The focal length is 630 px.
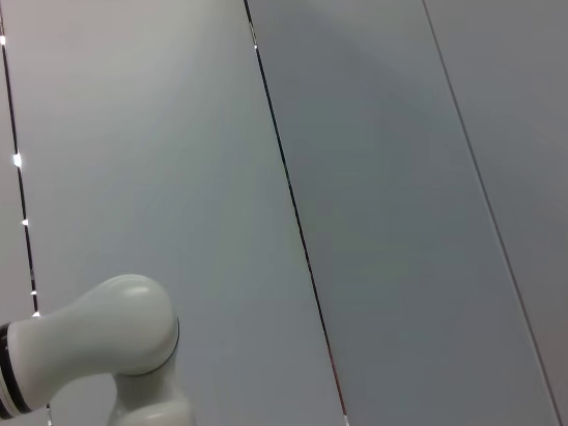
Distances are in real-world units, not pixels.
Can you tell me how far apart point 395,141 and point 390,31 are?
0.129 metres

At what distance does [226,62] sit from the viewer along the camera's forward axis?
1.060 m

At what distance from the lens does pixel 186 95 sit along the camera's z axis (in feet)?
3.311

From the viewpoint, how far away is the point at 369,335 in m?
0.845

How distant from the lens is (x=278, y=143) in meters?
1.042

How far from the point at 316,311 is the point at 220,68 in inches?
17.00

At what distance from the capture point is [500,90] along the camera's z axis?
1.990ft

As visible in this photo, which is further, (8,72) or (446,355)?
(8,72)

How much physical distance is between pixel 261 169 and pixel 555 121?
1.746ft

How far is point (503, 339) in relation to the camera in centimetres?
63.1

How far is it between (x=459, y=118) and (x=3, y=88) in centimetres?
63.9

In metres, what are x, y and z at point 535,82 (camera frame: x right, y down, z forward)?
(0.224, -0.117, 0.571)

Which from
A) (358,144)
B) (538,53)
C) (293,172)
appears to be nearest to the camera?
(538,53)

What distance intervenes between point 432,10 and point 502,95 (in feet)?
0.451

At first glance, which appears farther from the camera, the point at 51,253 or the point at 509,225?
the point at 51,253

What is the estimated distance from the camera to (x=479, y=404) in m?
0.669

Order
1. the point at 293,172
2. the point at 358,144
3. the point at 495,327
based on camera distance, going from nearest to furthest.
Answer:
1. the point at 495,327
2. the point at 358,144
3. the point at 293,172

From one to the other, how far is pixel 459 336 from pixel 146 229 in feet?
1.507

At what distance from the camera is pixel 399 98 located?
29.32 inches

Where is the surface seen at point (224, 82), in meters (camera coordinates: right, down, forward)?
(-0.099, -0.217, 1.045)

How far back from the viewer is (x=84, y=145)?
36.10 inches

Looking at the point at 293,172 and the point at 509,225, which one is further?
the point at 293,172

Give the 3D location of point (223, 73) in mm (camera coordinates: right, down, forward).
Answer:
(-101, -234, 1051)
